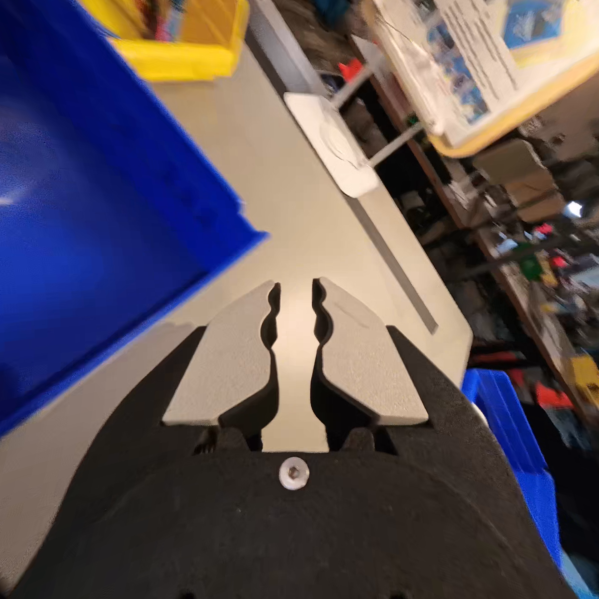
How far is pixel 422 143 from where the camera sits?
147.6 cm

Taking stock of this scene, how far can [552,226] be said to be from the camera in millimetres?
1853

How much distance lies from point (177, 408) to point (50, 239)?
0.240 m

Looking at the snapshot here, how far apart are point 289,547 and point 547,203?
92.47 inches

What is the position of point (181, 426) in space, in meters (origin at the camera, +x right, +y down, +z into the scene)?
(-0.029, 0.031, 0.062)

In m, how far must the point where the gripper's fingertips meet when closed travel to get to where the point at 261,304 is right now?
0.043

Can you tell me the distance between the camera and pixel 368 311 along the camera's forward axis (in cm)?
10.3

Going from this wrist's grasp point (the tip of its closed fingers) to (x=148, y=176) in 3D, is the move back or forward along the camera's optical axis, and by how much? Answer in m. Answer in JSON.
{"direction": "forward", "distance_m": 0.098}

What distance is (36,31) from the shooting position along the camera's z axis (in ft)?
0.666

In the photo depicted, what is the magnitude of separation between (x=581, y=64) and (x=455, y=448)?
60.0cm

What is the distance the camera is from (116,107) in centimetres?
21.0

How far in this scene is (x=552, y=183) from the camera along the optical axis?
1.502m

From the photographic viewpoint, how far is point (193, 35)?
1.137 feet

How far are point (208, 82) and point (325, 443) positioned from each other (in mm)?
530

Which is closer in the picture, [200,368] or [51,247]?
[200,368]

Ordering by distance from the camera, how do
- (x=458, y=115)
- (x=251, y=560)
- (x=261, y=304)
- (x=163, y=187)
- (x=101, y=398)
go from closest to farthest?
(x=251, y=560) < (x=261, y=304) < (x=101, y=398) < (x=163, y=187) < (x=458, y=115)

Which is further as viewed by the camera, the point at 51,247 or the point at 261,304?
the point at 51,247

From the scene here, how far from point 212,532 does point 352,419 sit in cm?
3.8

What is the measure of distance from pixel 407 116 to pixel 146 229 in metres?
1.759

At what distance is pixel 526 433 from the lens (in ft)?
1.868

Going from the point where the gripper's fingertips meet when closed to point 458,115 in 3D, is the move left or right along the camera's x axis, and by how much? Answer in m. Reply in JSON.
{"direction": "right", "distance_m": 0.277}

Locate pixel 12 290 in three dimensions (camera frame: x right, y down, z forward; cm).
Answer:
(-21.4, -0.6, 18.8)

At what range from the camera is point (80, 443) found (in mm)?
186

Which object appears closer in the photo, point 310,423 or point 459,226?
point 310,423

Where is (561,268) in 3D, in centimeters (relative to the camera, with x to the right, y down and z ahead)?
(300.2, -35.2, 287.7)

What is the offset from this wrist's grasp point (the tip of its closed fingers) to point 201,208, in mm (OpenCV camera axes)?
(-89, -75, 87)

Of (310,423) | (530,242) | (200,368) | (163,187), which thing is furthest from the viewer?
(530,242)
